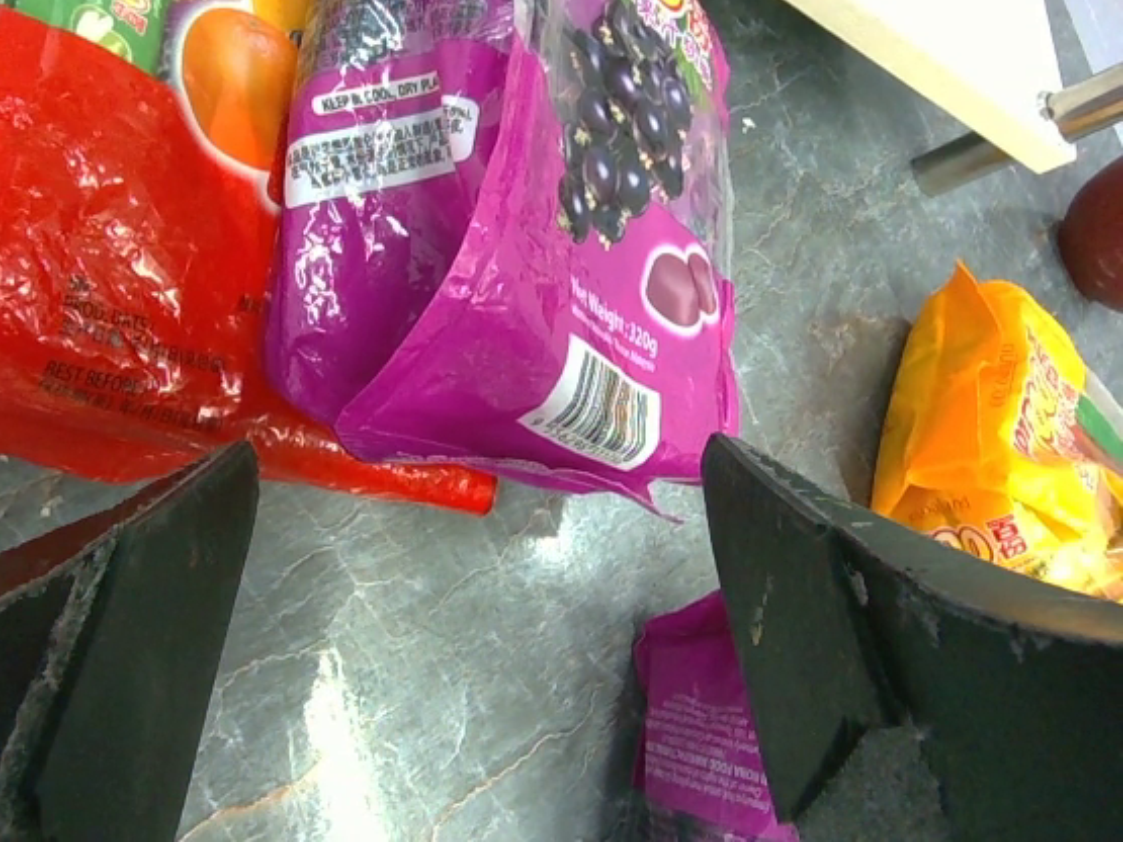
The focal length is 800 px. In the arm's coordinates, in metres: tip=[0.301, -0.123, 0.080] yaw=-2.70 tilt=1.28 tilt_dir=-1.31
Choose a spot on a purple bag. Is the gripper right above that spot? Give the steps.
Purple bag: pixel (504, 294)
Where the gripper would land: (393, 490)
Gap right in the picture ≈ -0.005 m (as if seen from straight overhead; perspective puts the point's pixel right of the landing spot)
Gap up in the picture ≈ 0.026 m
Picture right, in the arm's axes = (cos(yaw), sin(yaw)) = (cos(-2.70), sin(-2.70)) = (-0.904, -0.427)
Picture up, in the arm's axes = (-sin(yaw), cos(yaw)) = (0.427, -0.904)
Move = gap right * picture right + gap up * picture up = -0.005 * (-0.904, -0.427) + 0.026 * (0.427, -0.904) = (0.016, -0.021) m
Goal = tip + move = (0.301, -0.123) + (0.016, -0.021) = (0.317, -0.144) m
Distance to move = sqrt(0.016^2 + (-0.021)^2) = 0.026 m
Lined up (within 0.02 m)? 0.026 >= 0.02, so no
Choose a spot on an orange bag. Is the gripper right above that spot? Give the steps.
Orange bag: pixel (998, 442)
Where the gripper would land: (393, 490)
Gap right in the picture ≈ 0.228 m
Gap up in the picture ≈ 0.036 m
Picture right, in the arm's axes = (cos(yaw), sin(yaw)) = (cos(-2.70), sin(-2.70)) = (-0.904, -0.427)
Picture up, in the arm's axes = (-sin(yaw), cos(yaw)) = (0.427, -0.904)
Move = gap right * picture right + gap up * picture up = 0.228 * (-0.904, -0.427) + 0.036 * (0.427, -0.904) = (-0.191, -0.130) m
Goal = tip + move = (0.301, -0.123) + (-0.191, -0.130) = (0.110, -0.253) m
Distance to move = sqrt((-0.191)^2 + (-0.130)^2) = 0.231 m
Lined up (within 0.02 m)? 0.231 >= 0.02, so no
